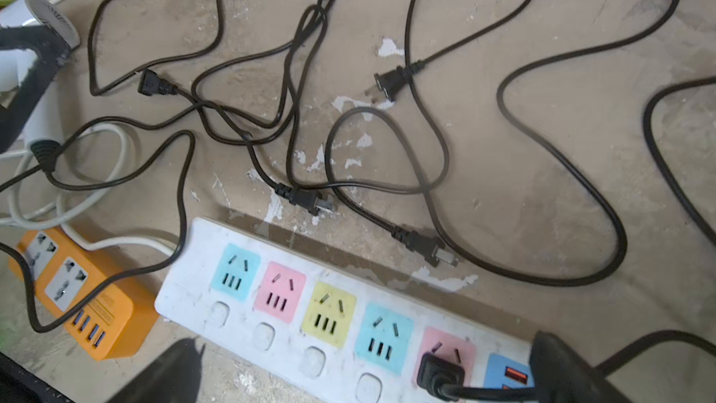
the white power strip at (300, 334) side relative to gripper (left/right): Left
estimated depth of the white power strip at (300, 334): 9.6 in
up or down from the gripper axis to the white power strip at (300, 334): Down
